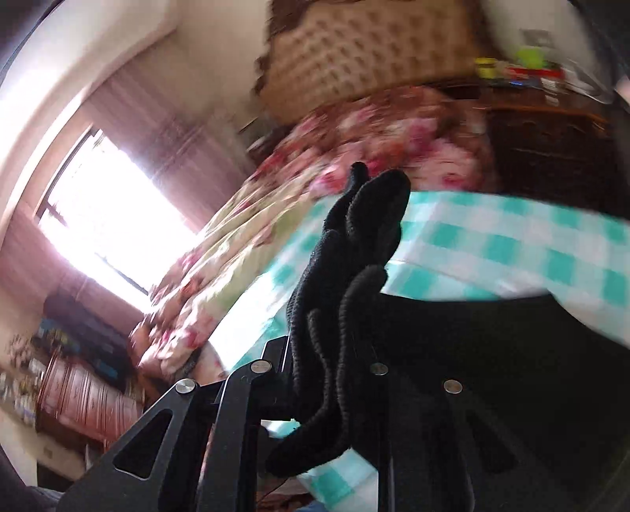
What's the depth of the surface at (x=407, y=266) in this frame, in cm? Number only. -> 41.3
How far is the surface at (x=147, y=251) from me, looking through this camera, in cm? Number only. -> 222.5
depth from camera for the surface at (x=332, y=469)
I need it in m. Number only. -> 0.253
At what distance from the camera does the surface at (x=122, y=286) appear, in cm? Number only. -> 209.3
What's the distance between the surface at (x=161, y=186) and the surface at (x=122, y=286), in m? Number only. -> 1.216
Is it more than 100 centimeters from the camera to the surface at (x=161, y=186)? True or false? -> True.
